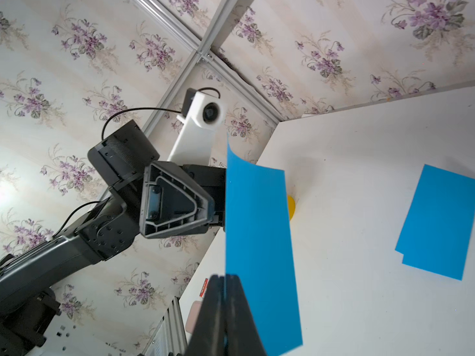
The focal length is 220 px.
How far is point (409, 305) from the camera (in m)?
0.268
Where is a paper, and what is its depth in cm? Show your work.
Pixel: (433, 242)
Edges: (426, 270), (454, 173)
Apparent size = sqrt((454 - 426)^2 + (270 - 173)^2) = 101 px
Physical size: about 12.2 cm
Depth = focal length * physical size / apparent size = 220 * 12.2 / 101 = 26.6 cm
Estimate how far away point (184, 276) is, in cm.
80.3
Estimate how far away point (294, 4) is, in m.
0.464
